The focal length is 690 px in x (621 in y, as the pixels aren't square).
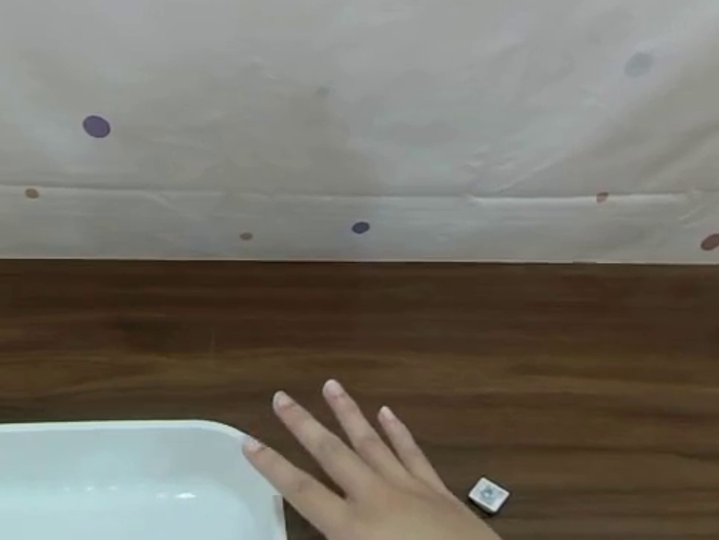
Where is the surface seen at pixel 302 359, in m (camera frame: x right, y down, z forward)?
(-0.047, 0.077, 0.557)

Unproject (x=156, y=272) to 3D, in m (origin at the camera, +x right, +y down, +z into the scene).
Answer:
(-0.187, 0.004, 0.622)

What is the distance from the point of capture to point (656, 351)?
0.612 m

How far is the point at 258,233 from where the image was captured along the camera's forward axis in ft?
1.960

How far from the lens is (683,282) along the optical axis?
0.702 meters

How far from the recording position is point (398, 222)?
602mm

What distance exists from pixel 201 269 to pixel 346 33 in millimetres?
299

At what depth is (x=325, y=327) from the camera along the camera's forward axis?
23.18 inches

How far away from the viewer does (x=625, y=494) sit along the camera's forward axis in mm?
499

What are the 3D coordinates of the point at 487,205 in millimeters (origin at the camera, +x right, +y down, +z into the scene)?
(103, -60, 586)

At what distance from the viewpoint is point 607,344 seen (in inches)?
24.19

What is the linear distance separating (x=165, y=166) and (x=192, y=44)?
128 mm

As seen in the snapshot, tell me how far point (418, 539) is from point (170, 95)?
328 mm

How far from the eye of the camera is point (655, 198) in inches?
24.51

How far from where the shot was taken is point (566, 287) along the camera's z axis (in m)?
0.678
